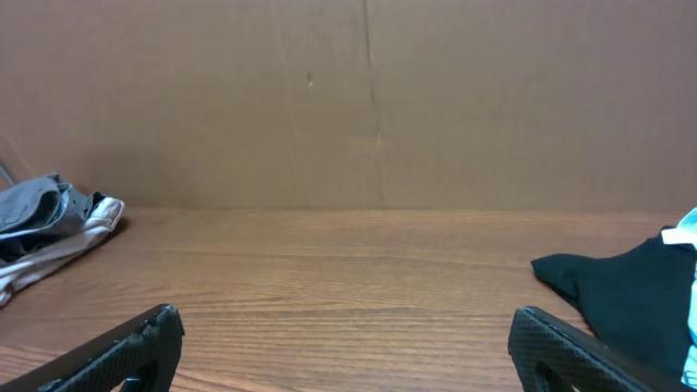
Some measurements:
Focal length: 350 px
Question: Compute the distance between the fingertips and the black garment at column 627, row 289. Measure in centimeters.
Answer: 40.1 cm

